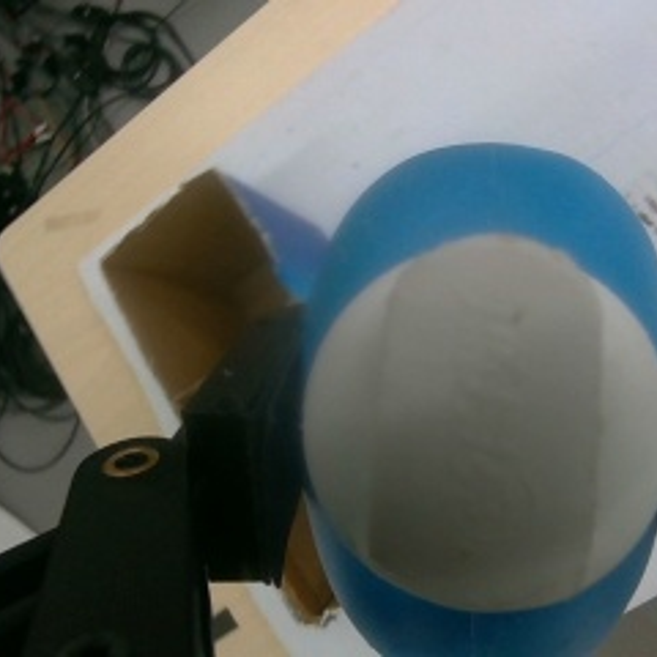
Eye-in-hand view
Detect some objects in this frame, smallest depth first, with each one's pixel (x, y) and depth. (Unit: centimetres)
1. open cardboard box: [214, 255], 43.5 cm
2. black cable: [116, 47], 130.6 cm

